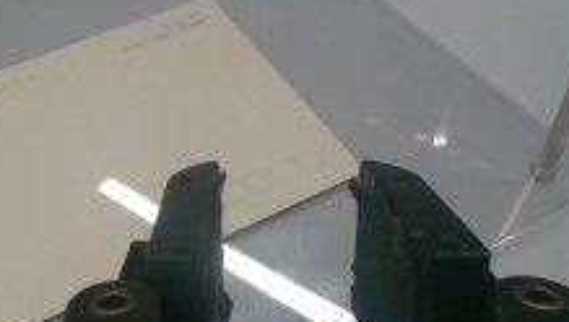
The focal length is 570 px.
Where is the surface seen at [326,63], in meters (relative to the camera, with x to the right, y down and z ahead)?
(0.017, -0.042, 0.248)

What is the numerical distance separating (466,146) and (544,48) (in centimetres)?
7.2

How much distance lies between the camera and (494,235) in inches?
7.47

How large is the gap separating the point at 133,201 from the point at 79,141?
40mm

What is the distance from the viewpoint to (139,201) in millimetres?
200

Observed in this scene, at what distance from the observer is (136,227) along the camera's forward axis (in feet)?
0.631

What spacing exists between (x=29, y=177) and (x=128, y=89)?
57 millimetres

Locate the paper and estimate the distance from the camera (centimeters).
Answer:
(42, 183), 20.6 centimeters

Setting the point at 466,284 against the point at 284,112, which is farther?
the point at 284,112

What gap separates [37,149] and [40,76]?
0.046 meters

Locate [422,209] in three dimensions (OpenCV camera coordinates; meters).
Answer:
(0.020, 0.007, 0.085)

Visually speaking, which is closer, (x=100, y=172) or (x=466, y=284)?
(x=466, y=284)

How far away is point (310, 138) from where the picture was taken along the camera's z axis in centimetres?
21.9

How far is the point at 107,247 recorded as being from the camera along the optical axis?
187 millimetres

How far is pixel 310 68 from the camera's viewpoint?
0.246m

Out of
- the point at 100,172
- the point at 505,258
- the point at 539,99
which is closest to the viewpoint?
the point at 505,258

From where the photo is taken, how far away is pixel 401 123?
224 millimetres

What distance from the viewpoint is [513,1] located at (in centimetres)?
27.6
